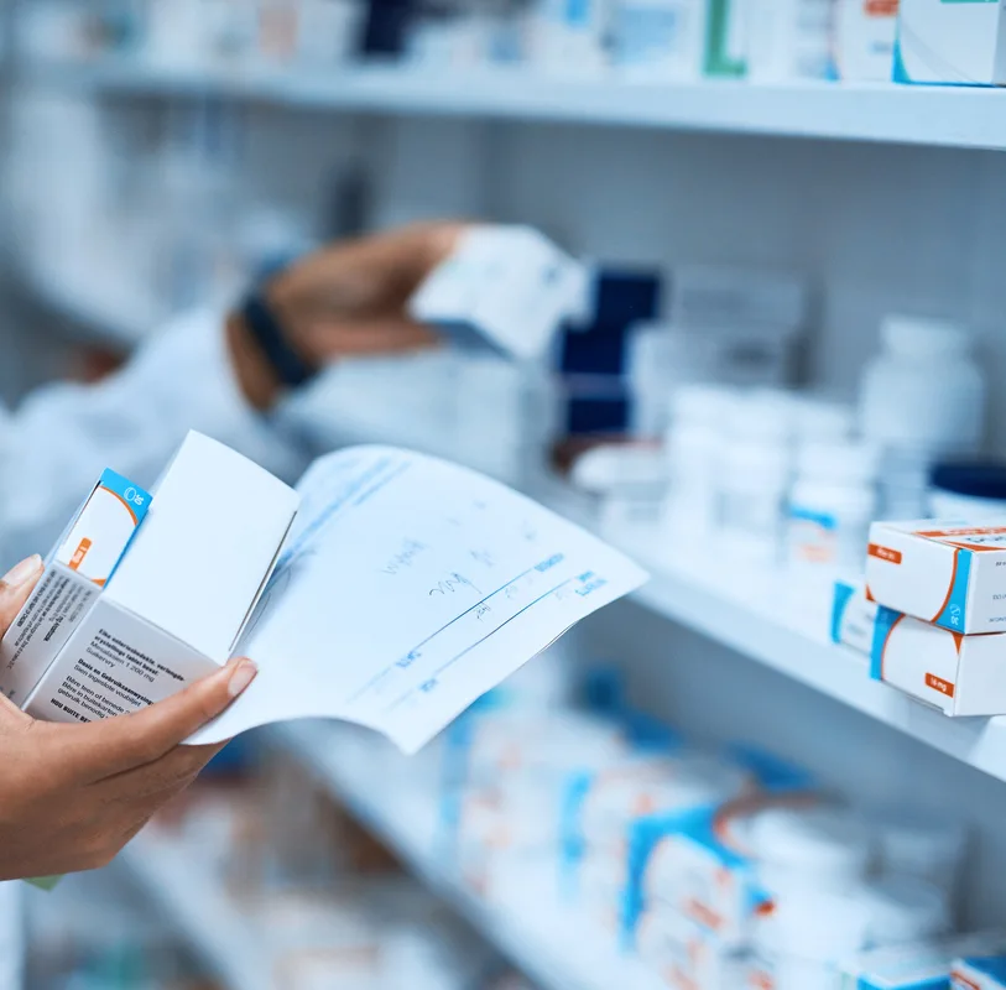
Which of these two is the bigger thing: the plastic bottle cap @ (813, 842), the medicine box @ (173, 588)? Answer: medicine box
how far is the medicine box @ (173, 588) from the black wristwatch @ (275, 342) in real life
(in centimeters) Digits only. Answer: 43.9
How far back from the lens is the black wristwatch @ (275, 342)? (in centimeters) Digits only. Answer: 118.3
Is the medicine box @ (173, 588)'s width under 8 centimetres? Reply YES or NO. Answer: YES
which one is more distant the medicine box @ (173, 588) or the plastic bottle cap @ (813, 842) Answer: plastic bottle cap
